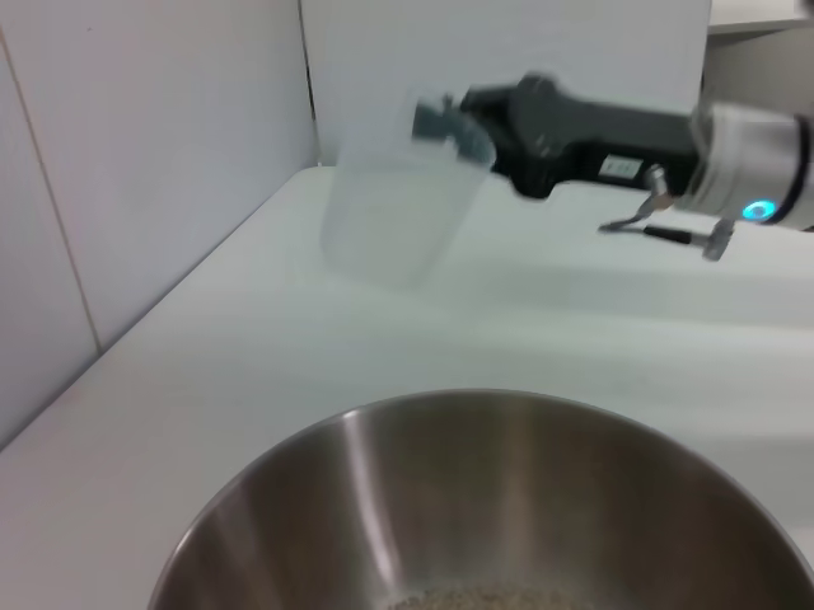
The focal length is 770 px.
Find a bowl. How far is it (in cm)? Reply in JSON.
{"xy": [405, 496], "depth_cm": 35.0}
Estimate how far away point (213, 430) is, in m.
0.471
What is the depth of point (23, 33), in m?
0.458
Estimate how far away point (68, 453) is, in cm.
46.2
